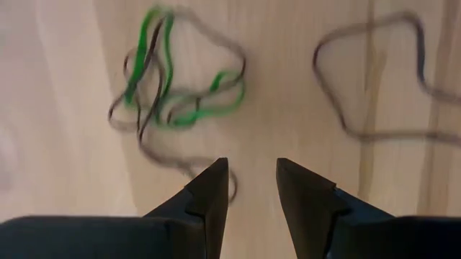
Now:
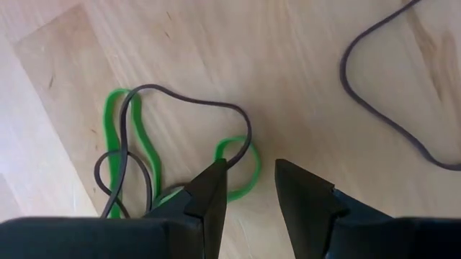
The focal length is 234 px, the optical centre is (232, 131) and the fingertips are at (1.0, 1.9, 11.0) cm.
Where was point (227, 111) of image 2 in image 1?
[232, 52]
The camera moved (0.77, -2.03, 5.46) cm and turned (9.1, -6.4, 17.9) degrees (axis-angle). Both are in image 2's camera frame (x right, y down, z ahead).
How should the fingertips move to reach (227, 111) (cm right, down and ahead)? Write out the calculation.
Same point in image 1: (232, 52)
Lens distortion: small
With the camera's turn undone = (232, 52) rotated by (-9.1, 6.4, -17.9) degrees = (240, 91)
Disparity in y = 91 − 111 = -20 px
Pixels from centre = 91 − 131 = -40 px
Depth = (focal length × move down − pixels from centre × move ahead) / disparity = (234 × (-2.03) − (-40) × 5.46) / (-20) = (-475.02 − (-218.4)) / (-20) = -256.62 / (-20) = 12.8 cm
Right of the camera = (x − centre x) × depth / focal length = (227 − 232) × 12.8 / 234 = -0.3 cm
Down from the camera = (y − centre y) × depth / focal length = (111 − 131) × 12.8 / 234 = -1.1 cm
From the fingertips = (right, down, depth) − fingertips = (-0.3, -1.1, 12.8) − (1.0, 1.9, 11.0) = (-1.3, -3.0, 1.8) cm
Would the fingertips close on that exact spot? no
